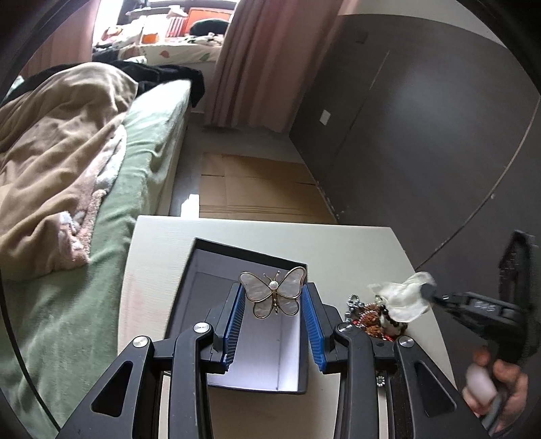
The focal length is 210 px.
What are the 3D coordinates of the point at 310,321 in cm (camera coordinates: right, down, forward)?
(1.8, 4.1, 9.1)

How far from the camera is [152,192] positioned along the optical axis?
37.1cm

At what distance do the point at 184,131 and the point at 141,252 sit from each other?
1.020m

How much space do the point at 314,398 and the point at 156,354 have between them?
173 mm

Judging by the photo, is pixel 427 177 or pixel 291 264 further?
pixel 427 177

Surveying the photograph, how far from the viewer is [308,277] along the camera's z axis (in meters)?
0.250

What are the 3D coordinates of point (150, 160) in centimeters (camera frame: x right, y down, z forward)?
(-24.1, -14.5, 34.2)

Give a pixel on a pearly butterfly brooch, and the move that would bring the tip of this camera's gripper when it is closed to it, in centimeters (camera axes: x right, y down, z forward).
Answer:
[273,292], offset (0.1, -0.2, -1.8)

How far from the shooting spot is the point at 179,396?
1.61 inches

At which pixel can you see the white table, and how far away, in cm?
(338, 240), 30.7 cm

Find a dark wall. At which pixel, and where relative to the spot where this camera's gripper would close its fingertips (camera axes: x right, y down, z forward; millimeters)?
(423, 135), offset (552, -397, 419)

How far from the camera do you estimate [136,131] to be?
36.7 cm

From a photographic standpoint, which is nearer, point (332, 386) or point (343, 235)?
point (332, 386)

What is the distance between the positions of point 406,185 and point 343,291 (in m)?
0.636

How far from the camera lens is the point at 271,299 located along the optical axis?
0.370ft

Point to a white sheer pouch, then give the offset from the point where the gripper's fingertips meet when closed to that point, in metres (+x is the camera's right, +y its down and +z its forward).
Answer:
(404, 297), offset (0.160, 0.042, 0.077)

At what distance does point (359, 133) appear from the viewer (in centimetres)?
87.1

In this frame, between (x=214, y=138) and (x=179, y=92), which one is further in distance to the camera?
(x=214, y=138)

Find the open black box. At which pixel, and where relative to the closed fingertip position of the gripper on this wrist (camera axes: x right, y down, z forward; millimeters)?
(200, 267), offset (-73, -1, 72)

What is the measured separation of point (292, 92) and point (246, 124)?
425mm

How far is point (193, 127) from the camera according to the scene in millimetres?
1305

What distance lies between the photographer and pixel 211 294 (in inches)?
7.82
